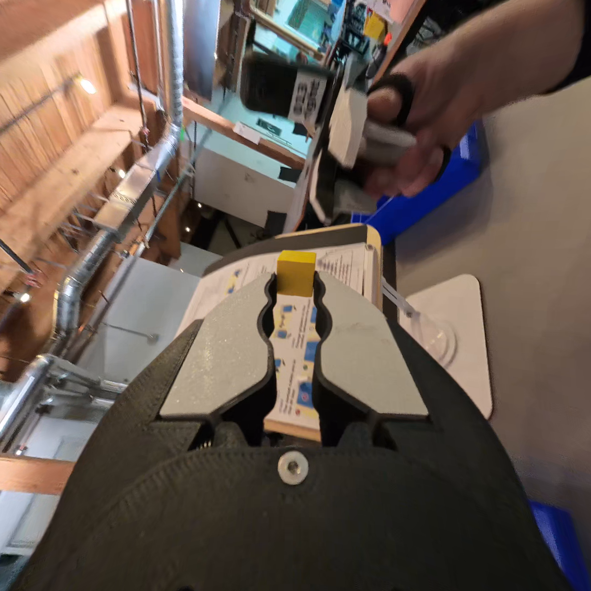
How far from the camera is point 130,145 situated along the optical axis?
4078mm

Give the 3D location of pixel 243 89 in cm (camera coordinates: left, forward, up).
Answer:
(4.6, 22.4, 18.6)

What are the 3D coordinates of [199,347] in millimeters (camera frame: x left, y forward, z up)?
(32, 81, -17)

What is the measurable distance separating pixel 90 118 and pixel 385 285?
14.724 feet

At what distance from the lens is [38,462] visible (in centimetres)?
182.5

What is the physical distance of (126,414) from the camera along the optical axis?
0.203ft

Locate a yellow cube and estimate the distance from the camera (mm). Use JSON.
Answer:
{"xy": [296, 273], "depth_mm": 130}

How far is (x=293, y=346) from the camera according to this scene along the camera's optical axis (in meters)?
0.366

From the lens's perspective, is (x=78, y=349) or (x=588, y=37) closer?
(x=588, y=37)

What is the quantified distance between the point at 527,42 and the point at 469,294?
30.2 cm

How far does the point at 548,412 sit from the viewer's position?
0.871ft

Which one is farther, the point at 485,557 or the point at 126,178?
the point at 126,178

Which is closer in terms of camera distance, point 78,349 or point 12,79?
point 12,79

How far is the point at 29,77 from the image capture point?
2.277 m

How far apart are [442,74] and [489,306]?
0.306 metres

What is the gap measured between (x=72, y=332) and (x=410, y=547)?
12.760 feet

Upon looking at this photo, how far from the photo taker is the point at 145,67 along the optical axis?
3532mm

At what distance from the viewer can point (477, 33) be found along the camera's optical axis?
0.582 feet
